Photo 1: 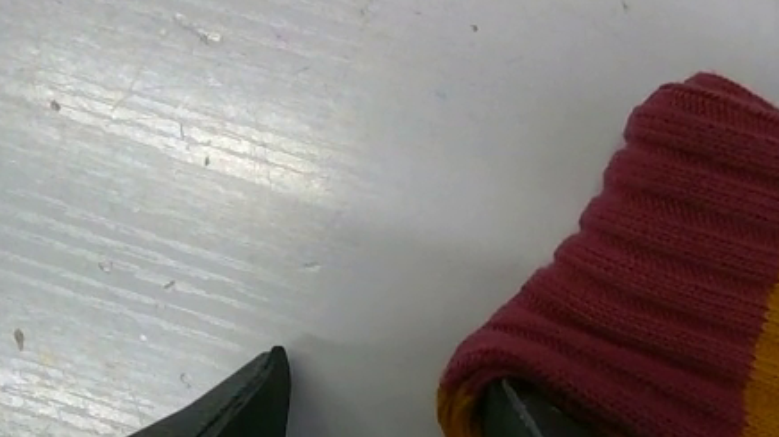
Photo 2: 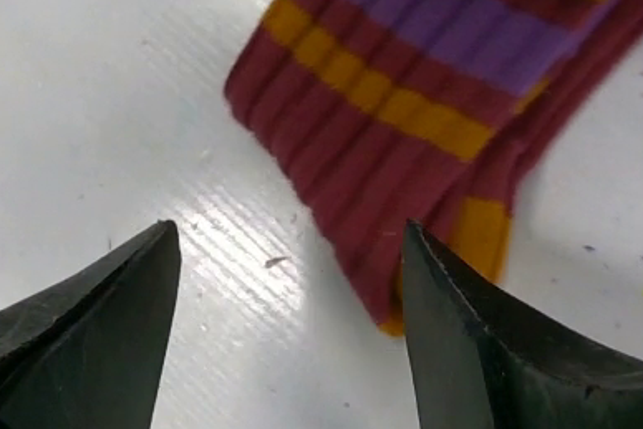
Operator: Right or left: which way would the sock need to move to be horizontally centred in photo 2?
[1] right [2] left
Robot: 2
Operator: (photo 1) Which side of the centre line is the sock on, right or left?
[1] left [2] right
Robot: 2
